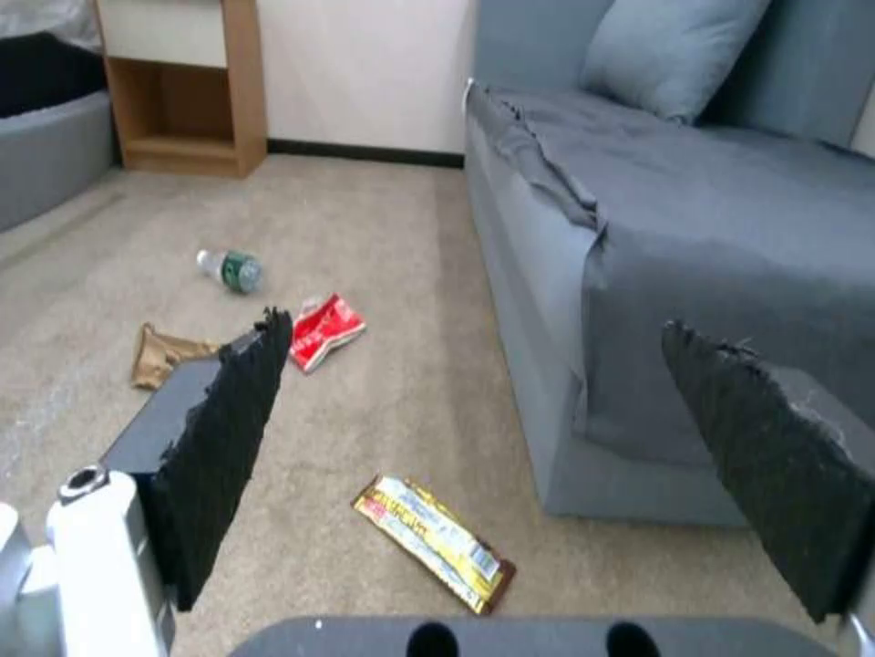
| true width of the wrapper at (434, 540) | 6.7 cm |
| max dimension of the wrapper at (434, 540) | 20.0 cm |
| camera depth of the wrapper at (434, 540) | 55.1 cm |
